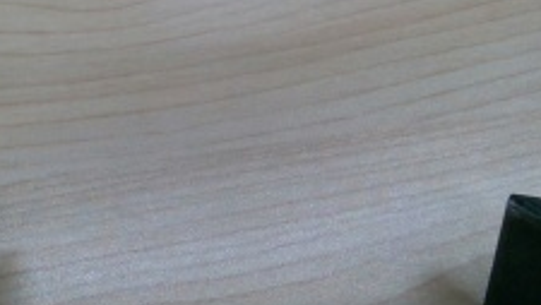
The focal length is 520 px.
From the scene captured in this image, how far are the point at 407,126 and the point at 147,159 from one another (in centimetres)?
7.0

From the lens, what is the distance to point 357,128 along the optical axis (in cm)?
14.7

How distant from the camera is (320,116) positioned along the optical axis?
0.485 ft

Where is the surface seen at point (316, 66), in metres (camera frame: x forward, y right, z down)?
(0.157, 0.012, -0.024)

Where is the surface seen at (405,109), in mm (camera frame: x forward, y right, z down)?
(153, 36, -11)

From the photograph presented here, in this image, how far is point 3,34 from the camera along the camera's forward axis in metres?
0.15

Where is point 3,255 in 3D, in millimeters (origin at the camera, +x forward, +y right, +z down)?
(115, -64, 25)

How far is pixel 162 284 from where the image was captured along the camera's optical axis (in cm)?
11.8

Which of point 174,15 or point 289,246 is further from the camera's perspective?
point 174,15

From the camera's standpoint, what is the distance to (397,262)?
129 millimetres

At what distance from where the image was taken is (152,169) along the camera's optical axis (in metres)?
0.13

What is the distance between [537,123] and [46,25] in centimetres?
14.1

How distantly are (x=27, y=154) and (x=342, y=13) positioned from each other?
0.335 ft

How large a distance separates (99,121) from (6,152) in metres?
0.03

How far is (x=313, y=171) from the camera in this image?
5.47 inches

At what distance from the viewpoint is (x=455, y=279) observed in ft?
0.42

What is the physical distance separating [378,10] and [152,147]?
8.3cm

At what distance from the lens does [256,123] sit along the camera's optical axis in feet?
0.47

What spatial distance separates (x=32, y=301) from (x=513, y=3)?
164 millimetres

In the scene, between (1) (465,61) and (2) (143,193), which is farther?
(1) (465,61)

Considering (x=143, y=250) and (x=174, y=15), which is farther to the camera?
(x=174, y=15)
